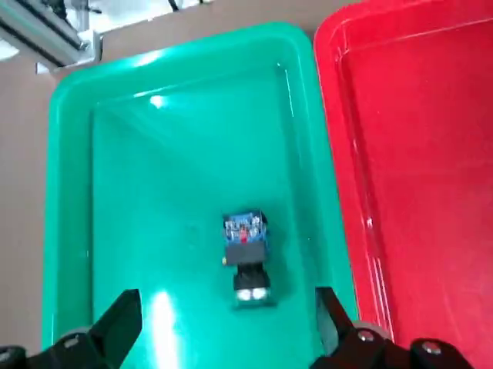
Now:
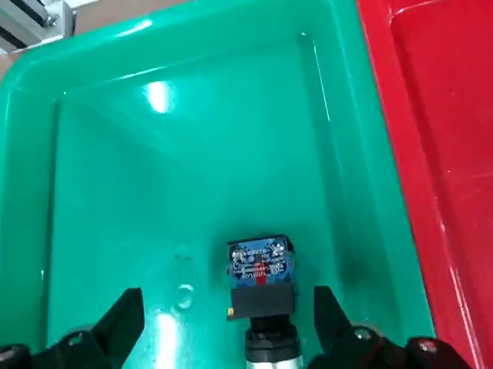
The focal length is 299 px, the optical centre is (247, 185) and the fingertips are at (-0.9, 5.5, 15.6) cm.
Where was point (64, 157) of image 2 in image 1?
[99, 154]
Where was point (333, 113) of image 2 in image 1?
[297, 124]
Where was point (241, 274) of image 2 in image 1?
[231, 237]
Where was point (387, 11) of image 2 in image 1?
[335, 52]
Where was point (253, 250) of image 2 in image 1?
[239, 220]
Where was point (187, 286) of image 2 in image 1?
[195, 244]
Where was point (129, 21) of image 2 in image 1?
[147, 54]
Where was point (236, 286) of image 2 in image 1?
[228, 245]
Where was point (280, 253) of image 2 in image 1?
[256, 222]
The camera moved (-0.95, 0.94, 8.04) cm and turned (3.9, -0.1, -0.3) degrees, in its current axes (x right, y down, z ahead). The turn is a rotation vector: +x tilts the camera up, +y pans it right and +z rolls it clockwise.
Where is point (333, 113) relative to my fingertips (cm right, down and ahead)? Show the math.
In image 1: (297, 124)
Lens distortion: small
Without the rotation = (297, 124) rotated by (-3.9, 0.1, 0.3) degrees = (297, 145)
Disparity in x = 297 - 333 = -36 px
Pixels from centre = 297 - 247 = 50 px
Depth = (focal length · move right - pixels from centre · move ahead) / disparity = (299 · (-0.95) - 50 · 8.04) / (-36) = (-284.05 - 402) / (-36) = -686.05 / (-36) = 19.1 cm
Right of the camera = (x - centre x) · depth / focal length = (333 - 247) · 19.1 / 299 = 5.5 cm
Down from the camera = (y - centre y) · depth / focal length = (113 - 185) · 19.1 / 299 = -4.6 cm
Offset = (right, down, depth) - fingertips = (5.5, -4.6, 19.1) - (-0.9, 5.5, 15.6) = (6.4, -10.1, 3.5) cm
Would closing now pinch that exact spot? no
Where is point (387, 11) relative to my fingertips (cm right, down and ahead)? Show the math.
In image 1: (335, 52)
Lens distortion: small
Without the rotation = (335, 52) rotated by (-3.9, 0.1, 0.3) degrees = (334, 76)
Disparity in y = 76 - 11 = 65 px
Pixels from centre = 76 - 185 = -109 px
Depth = (focal length · move down - pixels from centre · move ahead) / disparity = (299 · 0.94 - (-109) · 8.04) / 65 = (281.06 - (-876.36)) / 65 = 1157.42 / 65 = 17.8 cm
Right of the camera ≈ 8.4 cm
Down from the camera ≈ -10.6 cm
Offset = (right, down, depth) - fingertips = (8.4, -10.6, 17.8) - (-0.9, 5.5, 15.6) = (9.3, -16.1, 2.2) cm
Would closing now pinch that exact spot? no
